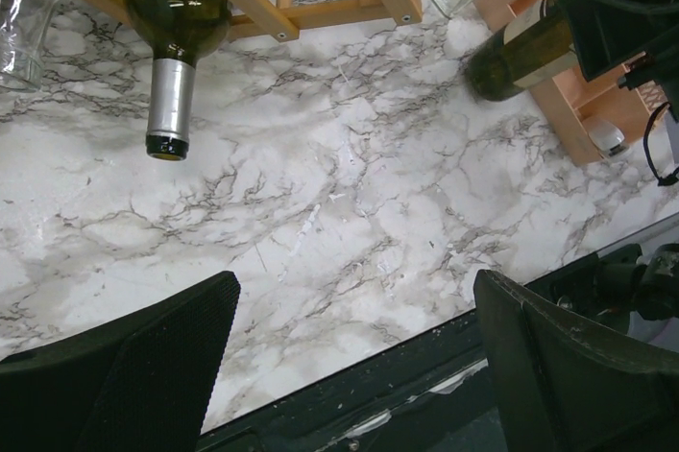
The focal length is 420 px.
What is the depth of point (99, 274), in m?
0.35
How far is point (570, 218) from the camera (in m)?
0.59
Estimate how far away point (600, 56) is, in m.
0.34
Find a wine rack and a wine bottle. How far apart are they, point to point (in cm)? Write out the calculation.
Wine rack: at (573, 99), depth: about 57.2 cm
Wine bottle: at (525, 54), depth: about 42.4 cm
Offset across the image: about 12.0 cm
Depth offset = 57.2 - 42.4 = 14.8 cm
Total distance = sqrt(offset across the image^2 + depth offset^2) = sqrt(12.0^2 + 14.8^2) = 19.1 cm
